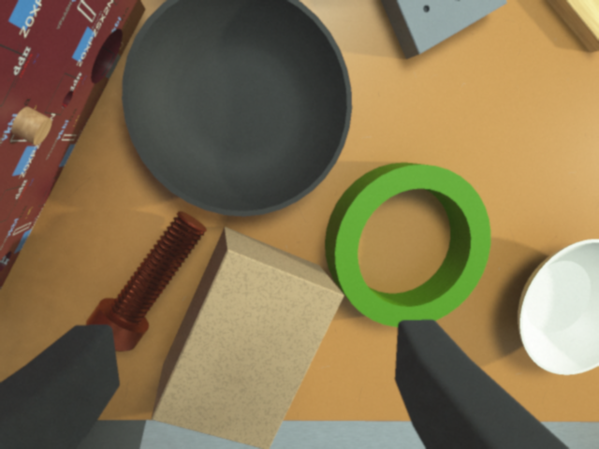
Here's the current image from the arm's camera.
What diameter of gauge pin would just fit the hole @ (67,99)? About 0.01 m
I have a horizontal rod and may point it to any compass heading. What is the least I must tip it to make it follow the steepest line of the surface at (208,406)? About 0°
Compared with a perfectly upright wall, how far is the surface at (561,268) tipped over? About 90°
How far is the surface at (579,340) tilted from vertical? About 47°
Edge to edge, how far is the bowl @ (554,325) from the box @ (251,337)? About 0.14 m
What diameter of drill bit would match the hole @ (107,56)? About 0.03 m
